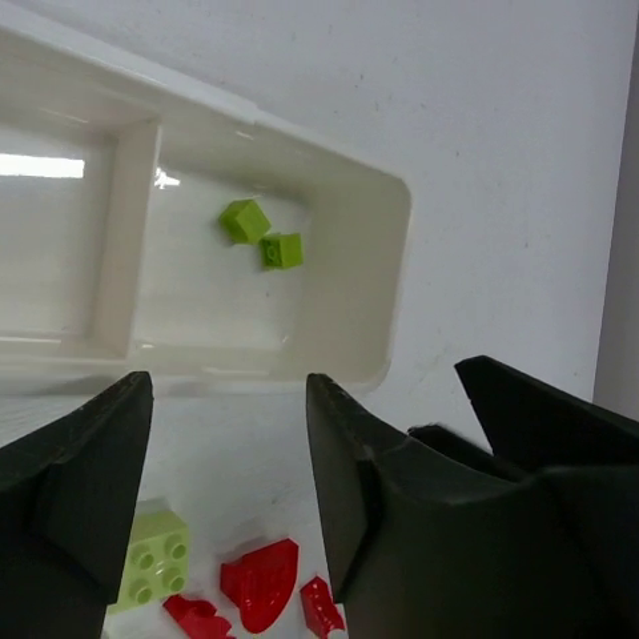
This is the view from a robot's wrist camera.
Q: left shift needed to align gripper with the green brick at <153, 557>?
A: yes
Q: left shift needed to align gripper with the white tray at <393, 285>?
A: no
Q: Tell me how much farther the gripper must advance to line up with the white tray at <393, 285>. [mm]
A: 82 mm
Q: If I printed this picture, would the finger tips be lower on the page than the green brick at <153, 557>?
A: no
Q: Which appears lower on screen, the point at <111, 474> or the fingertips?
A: the point at <111, 474>
